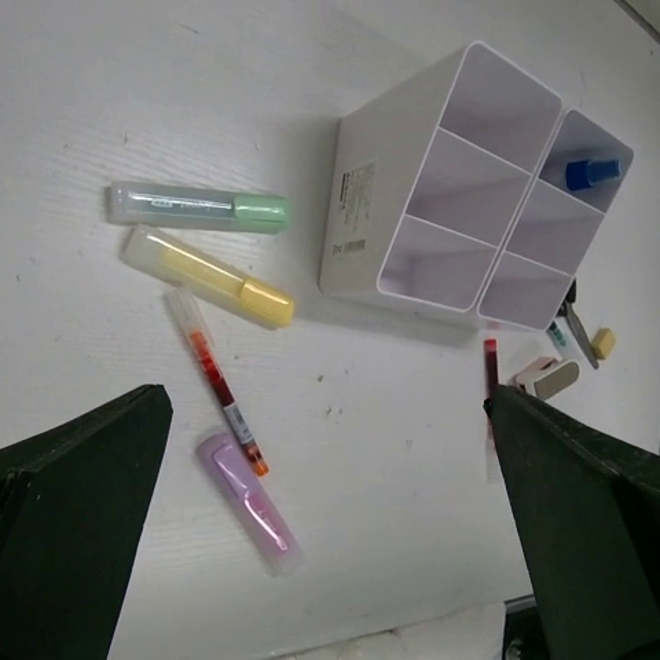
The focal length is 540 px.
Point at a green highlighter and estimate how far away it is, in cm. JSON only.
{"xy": [198, 208], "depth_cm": 33.7}
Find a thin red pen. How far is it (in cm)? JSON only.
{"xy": [220, 385], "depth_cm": 35.5}
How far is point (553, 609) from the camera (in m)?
0.11
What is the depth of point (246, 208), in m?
0.35
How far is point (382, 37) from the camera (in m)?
0.44
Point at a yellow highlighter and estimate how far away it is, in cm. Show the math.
Pixel: (209, 277)
Opposite edges: (126, 240), (292, 317)
Apparent size = √((292 - 126)² + (317 - 240)²) = 183 px
Real size ≈ 11.6 cm
Distance = focal length · real size / apparent size = 540 · 11.6 / 183 = 34.2 cm
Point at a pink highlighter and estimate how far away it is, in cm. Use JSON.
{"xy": [250, 498], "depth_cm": 36.5}
